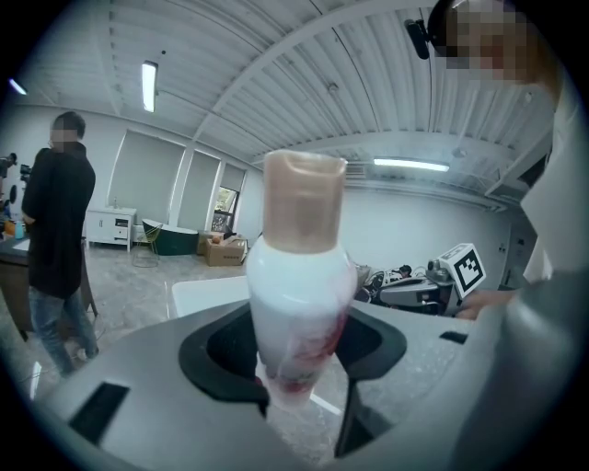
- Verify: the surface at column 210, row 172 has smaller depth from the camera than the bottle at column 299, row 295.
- No.
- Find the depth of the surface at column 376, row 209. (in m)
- Around 3.197 metres.
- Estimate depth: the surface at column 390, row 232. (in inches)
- Around 116.2 inches.
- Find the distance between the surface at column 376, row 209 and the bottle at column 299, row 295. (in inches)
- Around 150.8 inches.
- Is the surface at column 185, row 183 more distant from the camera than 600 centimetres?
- No.
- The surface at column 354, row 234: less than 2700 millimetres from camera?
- No.
